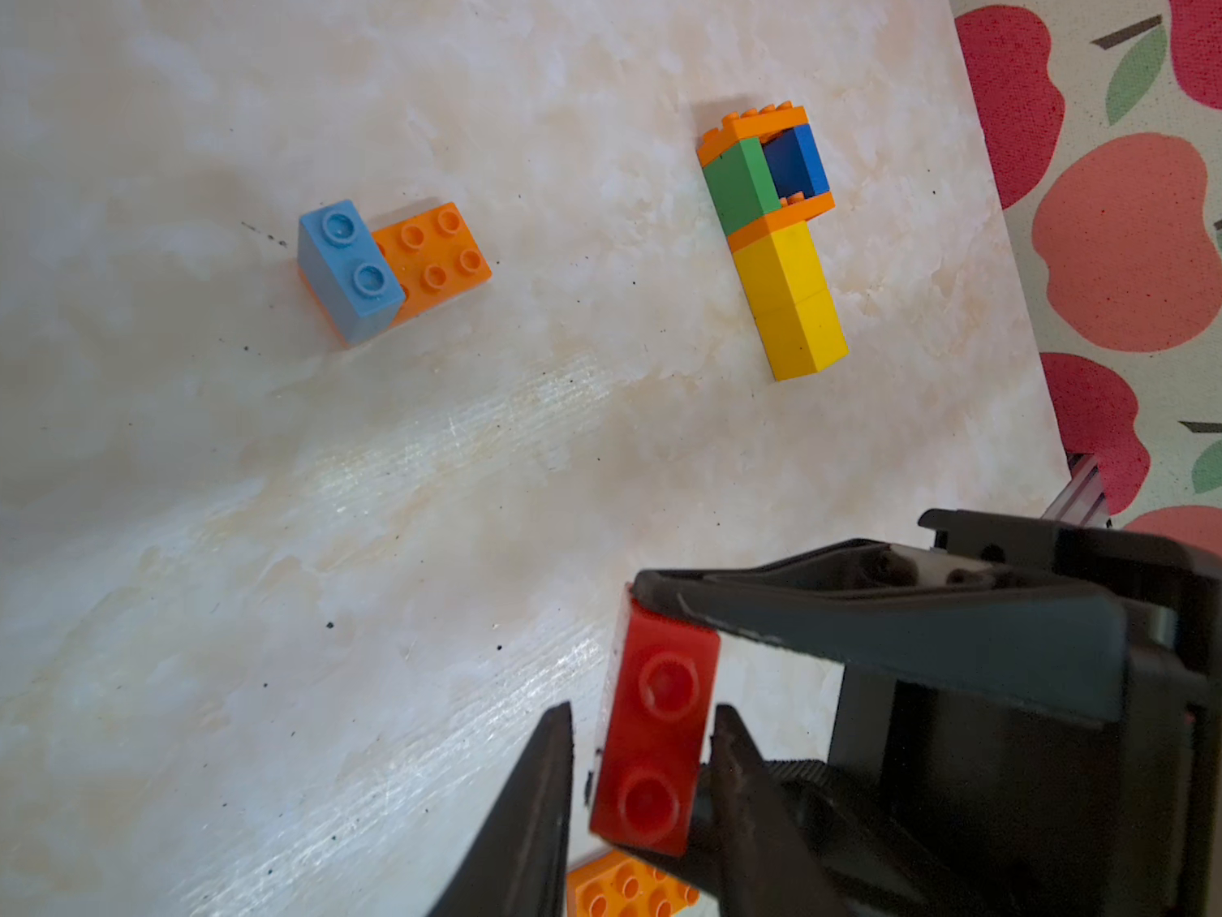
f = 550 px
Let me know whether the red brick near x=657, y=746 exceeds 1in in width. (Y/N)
N
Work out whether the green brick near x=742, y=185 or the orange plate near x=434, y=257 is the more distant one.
the green brick
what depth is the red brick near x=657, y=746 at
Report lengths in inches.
about 3.3in
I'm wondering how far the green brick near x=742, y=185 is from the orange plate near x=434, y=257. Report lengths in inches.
about 6.8in
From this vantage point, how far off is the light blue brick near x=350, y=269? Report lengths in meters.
about 0.166m
